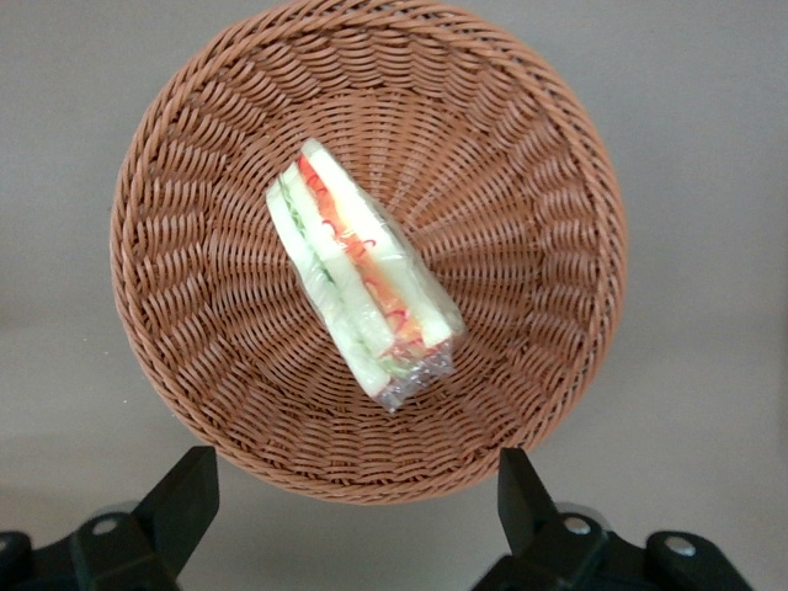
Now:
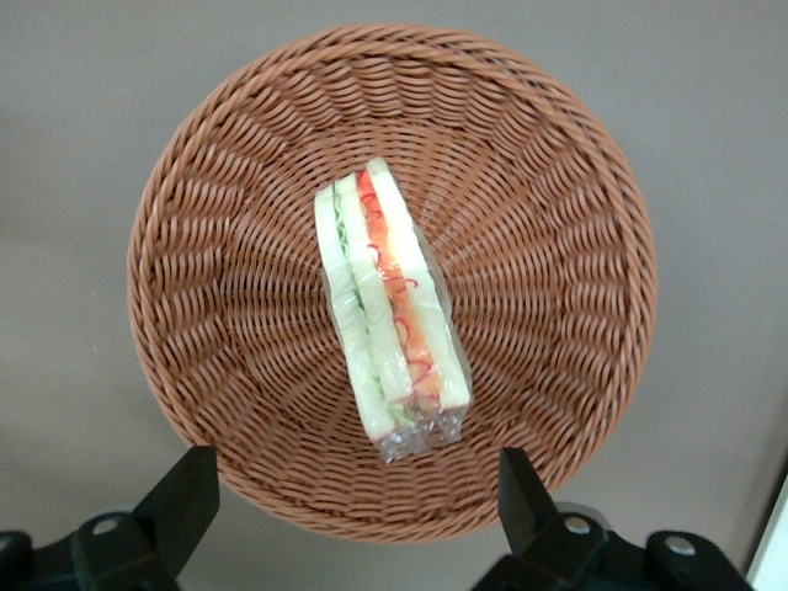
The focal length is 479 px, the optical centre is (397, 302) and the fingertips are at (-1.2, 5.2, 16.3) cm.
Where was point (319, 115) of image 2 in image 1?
[269, 103]
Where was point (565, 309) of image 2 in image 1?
[543, 252]
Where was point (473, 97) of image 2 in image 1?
[419, 57]
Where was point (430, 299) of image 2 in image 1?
[388, 251]
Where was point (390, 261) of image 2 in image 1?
[344, 230]
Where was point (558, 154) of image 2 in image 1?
[507, 101]
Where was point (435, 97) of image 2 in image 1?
[383, 64]
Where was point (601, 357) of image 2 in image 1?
[580, 293]
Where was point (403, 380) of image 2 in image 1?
[381, 333]
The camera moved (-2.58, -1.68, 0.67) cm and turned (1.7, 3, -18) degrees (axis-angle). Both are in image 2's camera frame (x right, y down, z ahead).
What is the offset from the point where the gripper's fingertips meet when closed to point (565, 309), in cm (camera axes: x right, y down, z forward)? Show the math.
Match in image 1: (543, 252)
Lens distortion: small
Corrected for the turn = (543, 252) rotated by (-1.7, -3, 18) degrees = (522, 310)
Disparity in x = 522 − 565 = -43 px
Pixels from centre = 522 − 397 = 125 px
Depth = (focal length × move right − pixels from centre × move ahead) ÷ disparity = (479 × (-2.58) − 125 × 0.67) ÷ (-43) = (-1235.82 − 83.75) ÷ (-43) = -1319.57 ÷ (-43) = 30.7 cm
Right of the camera = (x − centre x) × depth ÷ focal length = (565 − 397) × 30.7 ÷ 479 = 10.8 cm
Down from the camera = (y − centre y) × depth ÷ focal length = (309 − 302) × 30.7 ÷ 479 = 0.4 cm
Offset = (right, down, depth) − fingertips = (10.8, 0.4, 30.7) − (-1.2, 5.2, 16.3) = (12.0, -4.8, 14.4) cm
Is that point where the fingertips would close? no
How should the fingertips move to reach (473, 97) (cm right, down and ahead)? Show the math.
Match in image 1: (419, 57)
Lens distortion: small
Corrected for the turn = (419, 57) rotated by (-1.7, -3, 18) degrees = (465, 90)
Disparity in x = 465 − 473 = -8 px, too small to triangulate
Depth by eye ≈ 25.7 cm
Right of the camera = (x − centre x) × depth ÷ focal length = (473 − 397) × 25.7 ÷ 479 = 4.1 cm
Down from the camera = (y − centre y) × depth ÷ focal length = (97 − 302) × 25.7 ÷ 479 = -11.0 cm
Offset = (right, down, depth) − fingertips = (4.1, -11.0, 25.7) − (-1.2, 5.2, 16.3) = (5.3, -16.2, 9.4) cm
Is that point where the fingertips would close? no
